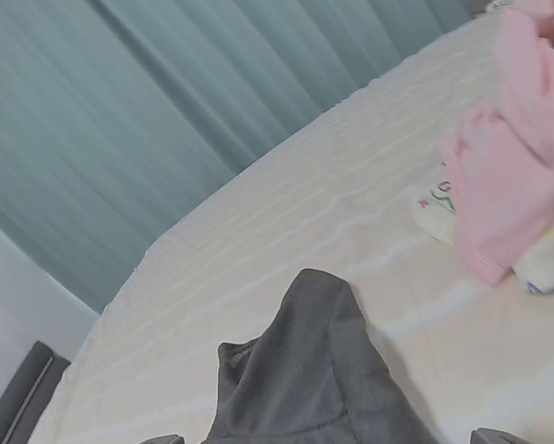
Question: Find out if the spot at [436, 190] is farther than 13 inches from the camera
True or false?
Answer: False

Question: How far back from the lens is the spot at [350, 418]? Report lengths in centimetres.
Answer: 13.6 centimetres

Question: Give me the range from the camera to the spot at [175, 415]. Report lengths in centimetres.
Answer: 27.8 centimetres

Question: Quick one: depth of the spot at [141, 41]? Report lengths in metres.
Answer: 1.342 metres

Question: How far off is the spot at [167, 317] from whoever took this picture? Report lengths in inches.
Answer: 20.5 inches

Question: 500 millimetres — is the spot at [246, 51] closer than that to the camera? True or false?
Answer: False

